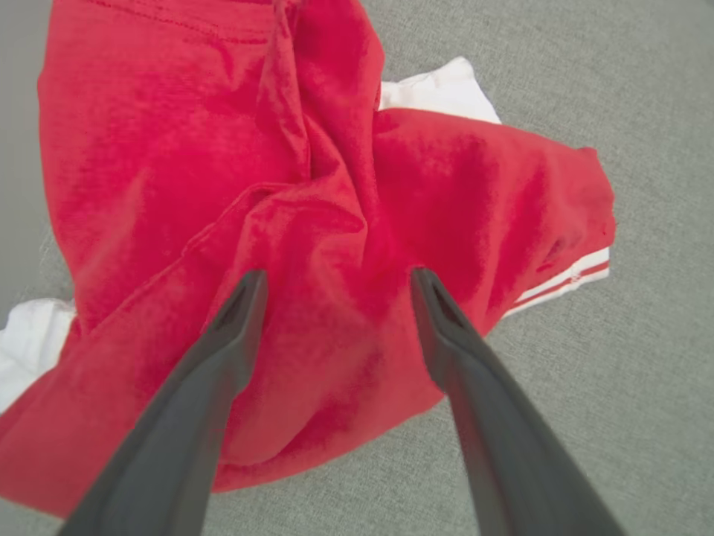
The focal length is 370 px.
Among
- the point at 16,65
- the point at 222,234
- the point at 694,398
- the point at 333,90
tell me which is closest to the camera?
the point at 222,234

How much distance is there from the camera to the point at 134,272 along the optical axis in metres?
0.129

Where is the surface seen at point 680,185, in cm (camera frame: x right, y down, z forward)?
(17.5, -4.5, 20.5)

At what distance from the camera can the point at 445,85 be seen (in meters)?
0.181

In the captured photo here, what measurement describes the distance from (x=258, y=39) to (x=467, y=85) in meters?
0.104

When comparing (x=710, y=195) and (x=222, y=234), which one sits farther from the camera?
(x=710, y=195)

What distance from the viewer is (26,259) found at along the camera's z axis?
0.160 m

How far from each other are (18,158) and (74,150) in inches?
2.41

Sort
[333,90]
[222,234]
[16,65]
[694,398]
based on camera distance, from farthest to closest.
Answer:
[694,398], [16,65], [333,90], [222,234]

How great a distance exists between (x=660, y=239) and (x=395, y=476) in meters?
0.181

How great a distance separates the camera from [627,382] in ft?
0.620

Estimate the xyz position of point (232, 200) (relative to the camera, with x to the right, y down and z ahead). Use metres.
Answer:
(-0.049, -0.027, 0.139)

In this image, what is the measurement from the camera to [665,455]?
19.1 centimetres

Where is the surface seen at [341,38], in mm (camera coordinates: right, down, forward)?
(-6, -98, 150)

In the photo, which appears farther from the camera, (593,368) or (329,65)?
(593,368)

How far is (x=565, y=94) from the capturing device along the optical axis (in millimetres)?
198

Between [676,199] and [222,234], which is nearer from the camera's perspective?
[222,234]

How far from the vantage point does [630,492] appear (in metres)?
0.188

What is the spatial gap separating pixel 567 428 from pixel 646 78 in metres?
0.196

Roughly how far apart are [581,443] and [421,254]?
12.8 cm

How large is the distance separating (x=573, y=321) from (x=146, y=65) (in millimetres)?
231

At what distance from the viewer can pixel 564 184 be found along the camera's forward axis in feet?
0.499

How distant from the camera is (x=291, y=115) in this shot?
0.142 meters
